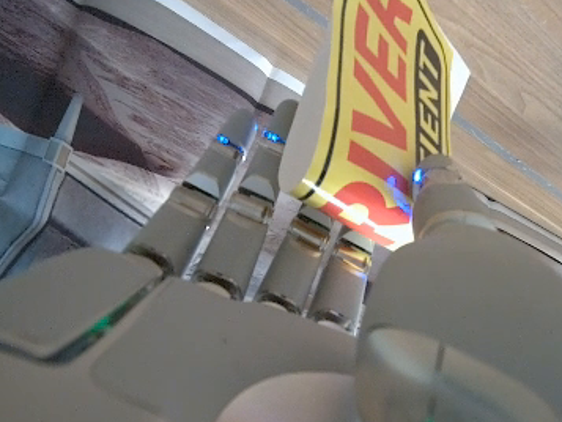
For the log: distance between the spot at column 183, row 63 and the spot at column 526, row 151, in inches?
about 16.9 inches
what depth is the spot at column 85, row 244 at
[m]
about 0.430 metres
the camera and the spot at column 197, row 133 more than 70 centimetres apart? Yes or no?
no
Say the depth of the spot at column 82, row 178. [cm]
about 43.2 centimetres
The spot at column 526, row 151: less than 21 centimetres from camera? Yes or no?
no
